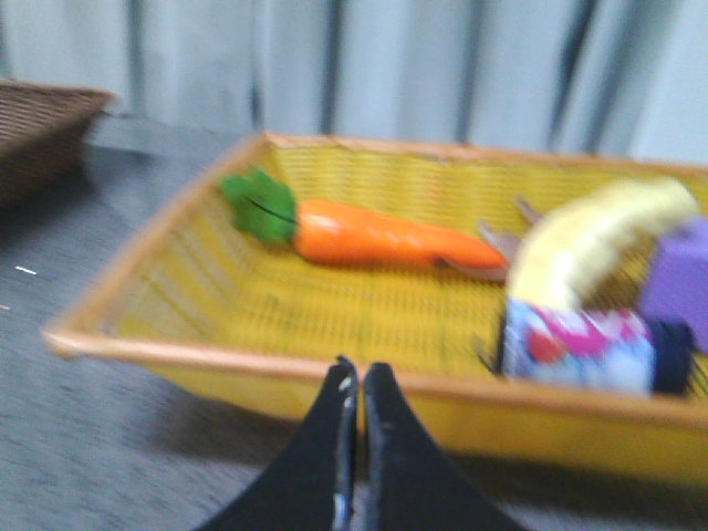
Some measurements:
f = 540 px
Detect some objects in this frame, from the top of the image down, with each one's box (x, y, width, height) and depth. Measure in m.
- gray curtain: [0, 0, 708, 163]; 0.573 m
- brown wicker basket: [0, 81, 114, 126]; 0.419 m
- yellow basket: [44, 135, 664, 348]; 0.285 m
- orange toy carrot: [221, 169, 286, 101]; 0.358 m
- yellow toy banana: [508, 178, 191, 132]; 0.313 m
- purple block: [639, 217, 69, 136]; 0.296 m

